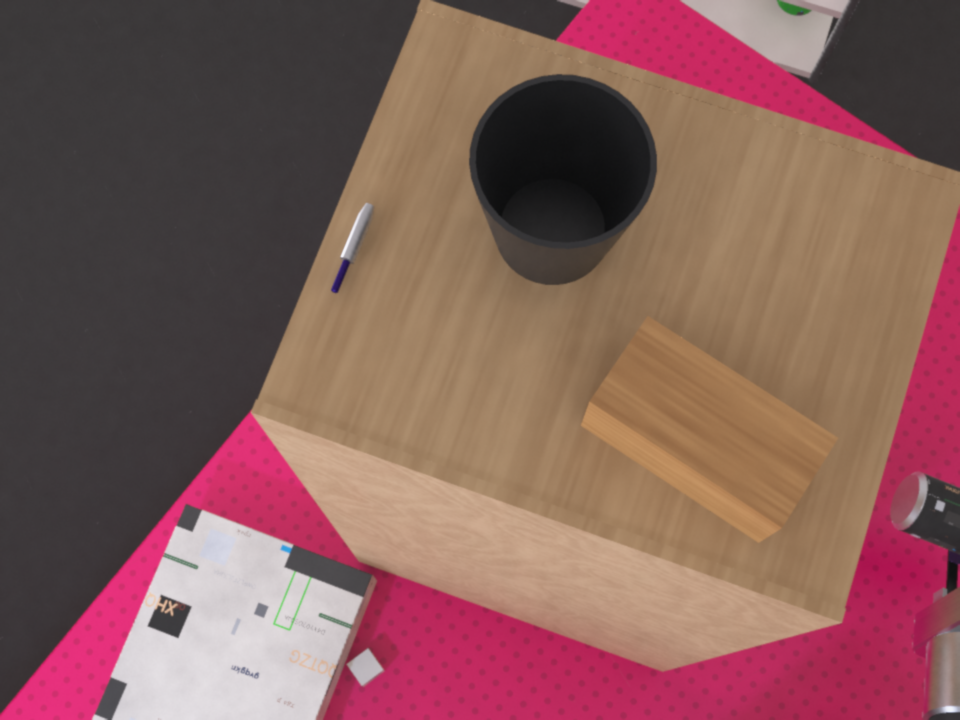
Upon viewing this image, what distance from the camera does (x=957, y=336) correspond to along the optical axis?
135.8 cm

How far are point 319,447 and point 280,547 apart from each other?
0.56 metres

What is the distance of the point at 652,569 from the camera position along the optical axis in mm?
700

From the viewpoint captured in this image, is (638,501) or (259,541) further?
(259,541)

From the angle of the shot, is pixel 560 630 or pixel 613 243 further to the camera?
pixel 560 630

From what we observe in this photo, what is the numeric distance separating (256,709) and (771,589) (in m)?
0.68

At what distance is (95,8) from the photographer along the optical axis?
2.19 metres

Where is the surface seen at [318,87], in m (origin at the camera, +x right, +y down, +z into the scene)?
(-0.257, -0.433, 2.156)

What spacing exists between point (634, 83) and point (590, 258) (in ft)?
0.44

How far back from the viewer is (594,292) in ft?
2.27

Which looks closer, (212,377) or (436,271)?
(436,271)

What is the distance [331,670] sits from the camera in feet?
3.98

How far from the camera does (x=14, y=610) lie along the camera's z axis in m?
1.94

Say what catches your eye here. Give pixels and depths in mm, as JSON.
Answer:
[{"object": "plug", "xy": [354, 243], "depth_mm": 690}, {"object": "block", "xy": [707, 431], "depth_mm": 620}]

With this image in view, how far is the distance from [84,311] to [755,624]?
152.1 cm

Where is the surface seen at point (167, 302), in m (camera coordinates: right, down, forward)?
(-0.475, -0.087, 2.063)

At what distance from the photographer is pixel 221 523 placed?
1.25 metres

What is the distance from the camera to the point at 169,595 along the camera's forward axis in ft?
4.04
